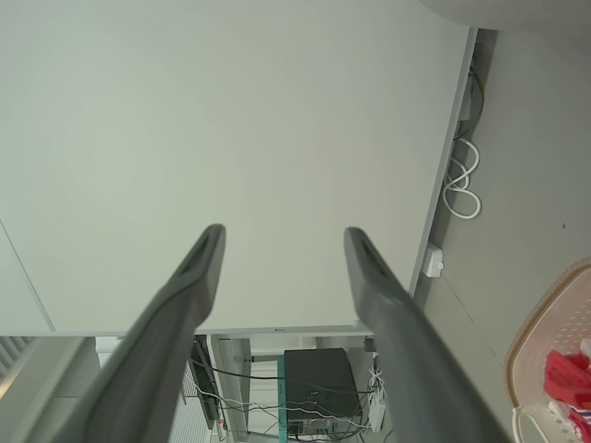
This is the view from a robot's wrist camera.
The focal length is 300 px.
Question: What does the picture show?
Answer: A tilted view past two dark gripper fingers shows a large pale panel, a floor with a white cable, a basket holding red and white items, and a cluttered area of wires and equipment.

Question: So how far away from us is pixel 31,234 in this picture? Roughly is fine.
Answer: About 762 millimeters.

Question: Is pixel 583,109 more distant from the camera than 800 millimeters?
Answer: No.

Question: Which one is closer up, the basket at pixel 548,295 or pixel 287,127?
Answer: The basket at pixel 548,295.

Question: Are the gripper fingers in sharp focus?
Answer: No, they are blurry.

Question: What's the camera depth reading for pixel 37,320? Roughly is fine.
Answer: About 913 millimeters.

